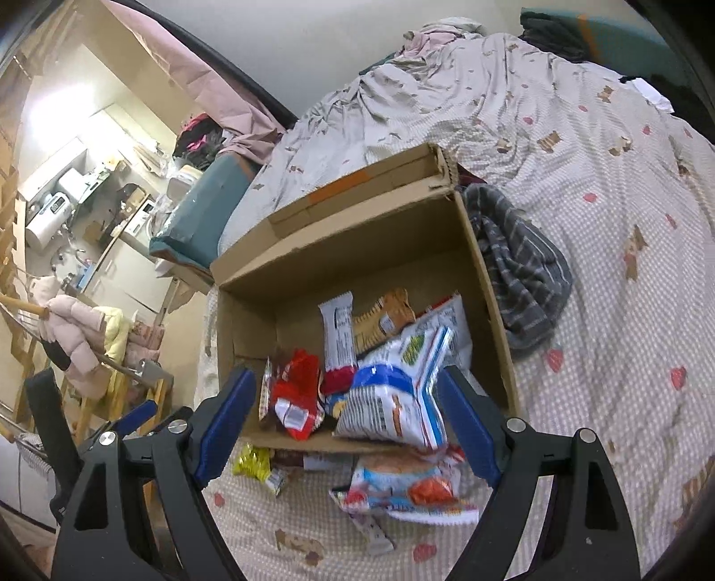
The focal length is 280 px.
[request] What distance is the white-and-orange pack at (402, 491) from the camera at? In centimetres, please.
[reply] 16.1 centimeters
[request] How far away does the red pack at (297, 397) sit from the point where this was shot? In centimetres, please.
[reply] 27.3 centimeters
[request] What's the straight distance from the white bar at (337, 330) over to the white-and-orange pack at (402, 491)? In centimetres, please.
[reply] 17.2 centimeters
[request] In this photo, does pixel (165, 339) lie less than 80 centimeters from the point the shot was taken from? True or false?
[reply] false
